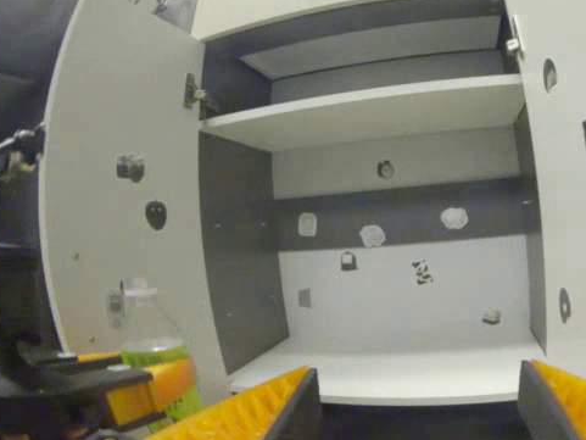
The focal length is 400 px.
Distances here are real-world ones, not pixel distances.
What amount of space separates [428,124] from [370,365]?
464mm

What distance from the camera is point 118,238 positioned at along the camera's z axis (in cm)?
41.2

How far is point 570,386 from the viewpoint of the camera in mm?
97

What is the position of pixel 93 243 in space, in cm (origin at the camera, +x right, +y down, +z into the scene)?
(-21.5, 2.8, 37.5)

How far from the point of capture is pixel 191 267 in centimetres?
53.3

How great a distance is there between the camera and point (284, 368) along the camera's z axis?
0.63 meters

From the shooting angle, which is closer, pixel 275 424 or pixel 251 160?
pixel 275 424

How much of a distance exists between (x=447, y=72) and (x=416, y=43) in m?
0.10

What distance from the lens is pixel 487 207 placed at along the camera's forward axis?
62.0 cm

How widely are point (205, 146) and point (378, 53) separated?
374 mm

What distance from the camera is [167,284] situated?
48.2 cm

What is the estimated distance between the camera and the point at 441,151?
25.68 inches

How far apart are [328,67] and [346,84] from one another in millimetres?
57

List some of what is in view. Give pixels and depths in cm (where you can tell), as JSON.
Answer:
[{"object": "open cabinet", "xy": [375, 115], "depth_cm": 53.4}, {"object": "bottle", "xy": [149, 340]}]

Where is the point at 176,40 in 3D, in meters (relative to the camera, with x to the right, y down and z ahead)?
(-0.189, -0.282, 0.499)

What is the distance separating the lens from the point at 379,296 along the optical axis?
71.7cm

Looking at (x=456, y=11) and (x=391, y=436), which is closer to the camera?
(x=456, y=11)

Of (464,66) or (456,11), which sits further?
(464,66)
